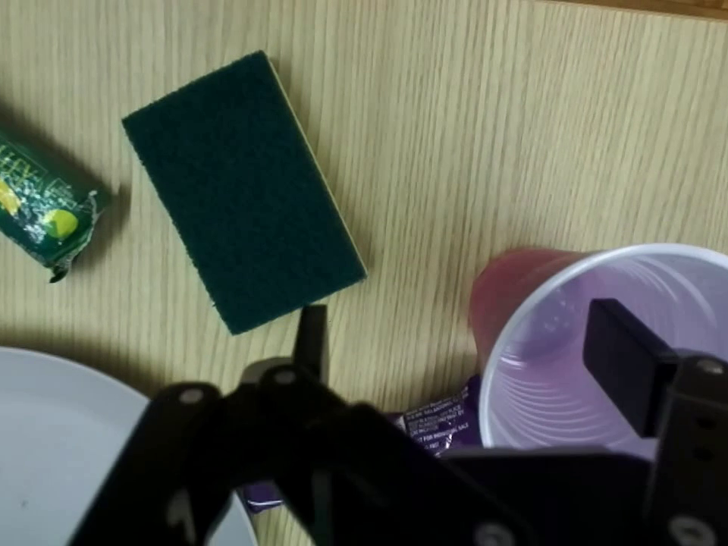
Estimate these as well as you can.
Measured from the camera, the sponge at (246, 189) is 245 mm away.
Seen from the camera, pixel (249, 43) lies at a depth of 254 mm.
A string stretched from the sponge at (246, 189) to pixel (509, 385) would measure 147 mm.
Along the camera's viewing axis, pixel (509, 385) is 252 mm out.
